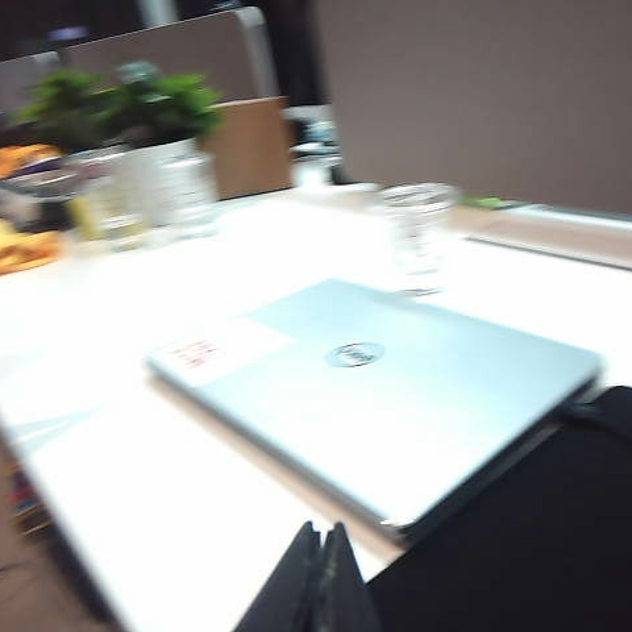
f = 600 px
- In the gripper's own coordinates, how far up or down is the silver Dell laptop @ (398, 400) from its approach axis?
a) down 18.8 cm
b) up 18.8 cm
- a
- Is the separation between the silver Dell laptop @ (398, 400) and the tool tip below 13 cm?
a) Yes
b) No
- b
